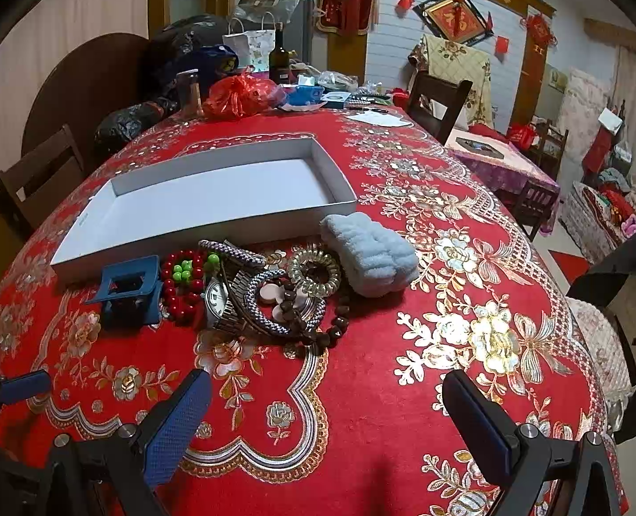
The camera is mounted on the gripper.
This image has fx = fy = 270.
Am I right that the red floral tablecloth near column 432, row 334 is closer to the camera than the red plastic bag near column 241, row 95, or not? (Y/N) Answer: Y
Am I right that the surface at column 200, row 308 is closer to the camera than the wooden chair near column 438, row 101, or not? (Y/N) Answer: Y
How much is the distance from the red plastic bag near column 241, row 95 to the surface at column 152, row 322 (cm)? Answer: Approximately 70.3 cm.
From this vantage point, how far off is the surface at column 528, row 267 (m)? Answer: About 0.238 m from the camera.
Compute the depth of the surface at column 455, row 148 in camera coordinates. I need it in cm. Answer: 156.0 cm or so.
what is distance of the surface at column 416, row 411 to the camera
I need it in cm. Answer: Approximately 13.7 cm.
